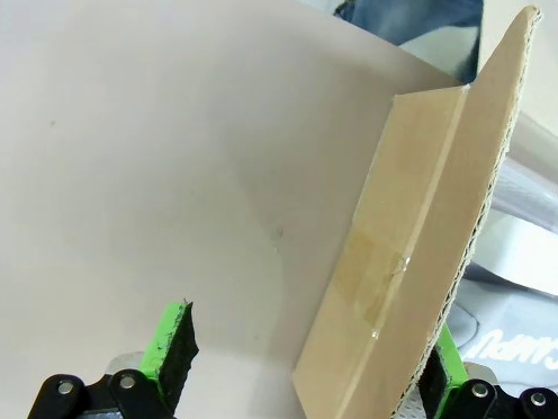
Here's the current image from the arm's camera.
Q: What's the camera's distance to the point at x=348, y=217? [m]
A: 0.323 m
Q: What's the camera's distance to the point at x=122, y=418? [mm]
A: 89 mm
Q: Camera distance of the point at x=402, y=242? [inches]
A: 9.1 in
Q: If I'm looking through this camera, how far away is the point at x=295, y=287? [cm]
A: 32.6 cm
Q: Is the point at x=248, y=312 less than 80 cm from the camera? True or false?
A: True
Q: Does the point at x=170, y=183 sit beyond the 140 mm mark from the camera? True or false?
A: True
